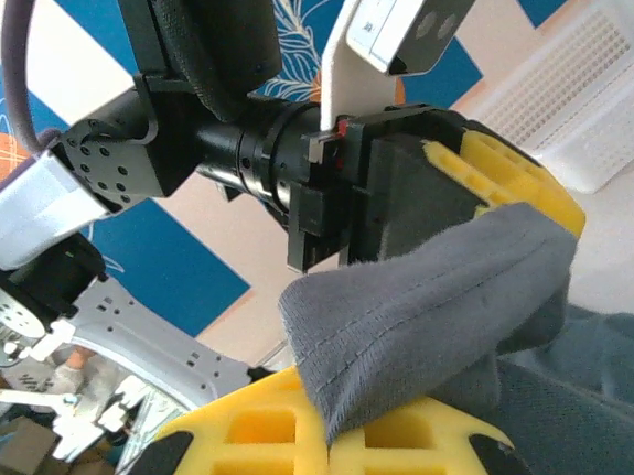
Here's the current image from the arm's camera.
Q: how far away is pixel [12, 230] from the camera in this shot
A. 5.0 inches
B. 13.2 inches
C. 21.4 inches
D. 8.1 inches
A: B. 13.2 inches
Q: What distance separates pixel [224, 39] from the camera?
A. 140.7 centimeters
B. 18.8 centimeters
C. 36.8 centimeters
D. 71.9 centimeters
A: B. 18.8 centimeters
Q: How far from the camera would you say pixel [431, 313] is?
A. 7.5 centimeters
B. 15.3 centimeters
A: A. 7.5 centimeters
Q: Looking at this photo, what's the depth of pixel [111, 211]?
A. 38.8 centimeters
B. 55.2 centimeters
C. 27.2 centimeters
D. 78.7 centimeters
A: C. 27.2 centimeters
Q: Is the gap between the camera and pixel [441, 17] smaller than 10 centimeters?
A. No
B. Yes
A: A. No
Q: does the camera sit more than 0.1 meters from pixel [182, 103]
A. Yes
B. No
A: A. Yes
